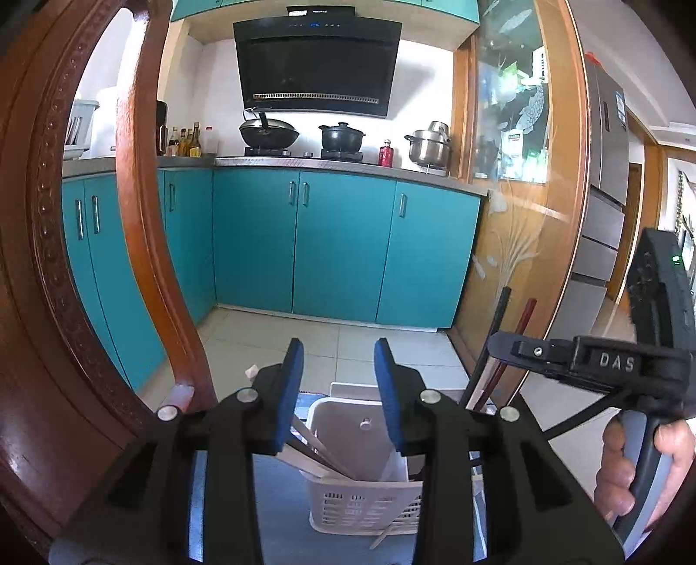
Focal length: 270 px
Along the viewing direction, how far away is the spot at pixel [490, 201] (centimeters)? Maybe 104.8 cm.
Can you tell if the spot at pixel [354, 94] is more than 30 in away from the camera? yes
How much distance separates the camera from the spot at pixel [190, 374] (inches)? Its depth is about 9.5 in.
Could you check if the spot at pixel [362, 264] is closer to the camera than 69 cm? no
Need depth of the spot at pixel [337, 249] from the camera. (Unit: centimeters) About 118.8 cm.
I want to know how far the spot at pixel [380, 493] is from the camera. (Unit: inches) Depth: 4.9 in.
